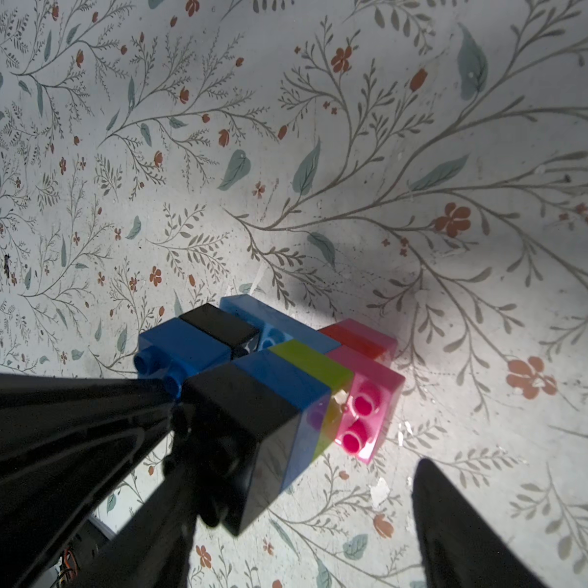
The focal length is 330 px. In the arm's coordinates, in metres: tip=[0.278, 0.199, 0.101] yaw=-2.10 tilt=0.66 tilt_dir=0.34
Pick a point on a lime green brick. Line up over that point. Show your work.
Lime green brick: pixel (323, 368)
Where the gripper would land: (364, 421)
Gap right in the image ≈ -0.012 m
Gap up in the image ≈ 0.021 m
Image right, in the arm's axes = (cos(yaw), sin(yaw)) = (cos(-2.10), sin(-2.10)) = (-0.505, -0.863)
Image up, in the arm's axes = (-sin(yaw), cos(yaw)) = (0.863, -0.505)
Move = gap right × image right + gap up × image up = -0.012 × (-0.505, -0.863) + 0.021 × (0.863, -0.505) = (0.024, 0.000) m
Goal = tip + move = (0.278, 0.199) + (0.024, 0.000) = (0.302, 0.199) m
Length of the move = √(0.024² + 0.000²) = 0.024 m
Lined up already (within 0.02 m)? 0.024 ≥ 0.02, so no
